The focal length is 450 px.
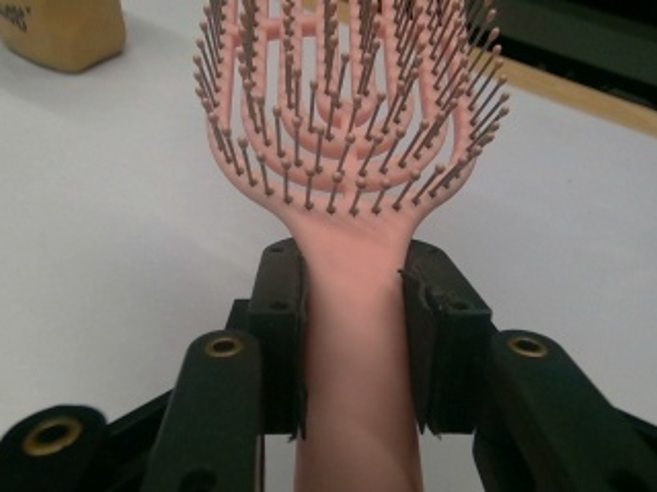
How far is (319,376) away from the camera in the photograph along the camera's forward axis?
0.083 metres

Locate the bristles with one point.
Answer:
(352, 105)

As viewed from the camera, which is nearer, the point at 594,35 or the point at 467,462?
the point at 467,462

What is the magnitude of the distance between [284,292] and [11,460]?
4.4 cm

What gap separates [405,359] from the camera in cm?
8.6

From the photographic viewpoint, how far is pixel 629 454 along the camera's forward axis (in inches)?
1.96

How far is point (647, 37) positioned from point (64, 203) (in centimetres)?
174.0

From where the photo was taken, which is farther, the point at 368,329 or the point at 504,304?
the point at 504,304

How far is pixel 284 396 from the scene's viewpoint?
7.4 centimetres

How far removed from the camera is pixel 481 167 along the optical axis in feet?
0.930

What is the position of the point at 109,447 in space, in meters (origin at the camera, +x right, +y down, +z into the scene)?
(-0.029, 0.027, 0.058)

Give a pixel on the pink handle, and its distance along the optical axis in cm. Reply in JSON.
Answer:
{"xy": [352, 331], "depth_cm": 8.5}

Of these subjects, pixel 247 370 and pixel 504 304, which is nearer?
pixel 247 370

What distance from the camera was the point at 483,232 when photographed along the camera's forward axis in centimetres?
24.5

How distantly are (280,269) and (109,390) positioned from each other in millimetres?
110

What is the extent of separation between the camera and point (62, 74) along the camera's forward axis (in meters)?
0.282

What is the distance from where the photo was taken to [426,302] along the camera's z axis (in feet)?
0.260

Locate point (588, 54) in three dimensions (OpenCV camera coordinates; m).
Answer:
(0.857, -0.634, 1.492)

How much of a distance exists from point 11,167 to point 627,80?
1.813 metres
